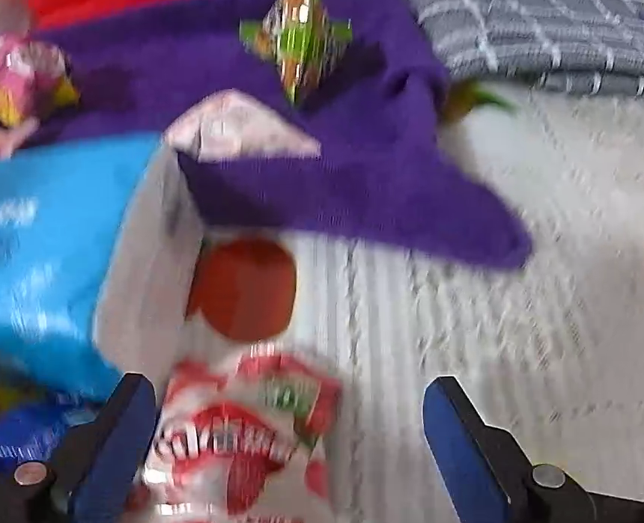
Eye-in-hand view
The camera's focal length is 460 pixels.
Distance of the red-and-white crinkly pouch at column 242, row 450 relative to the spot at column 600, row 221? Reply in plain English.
Roughly 18.2 cm in a straight line.

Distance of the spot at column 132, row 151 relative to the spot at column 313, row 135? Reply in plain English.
Roughly 10.3 cm in a straight line.

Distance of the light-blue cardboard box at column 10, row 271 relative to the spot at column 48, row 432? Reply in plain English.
Roughly 5.2 cm in a straight line.

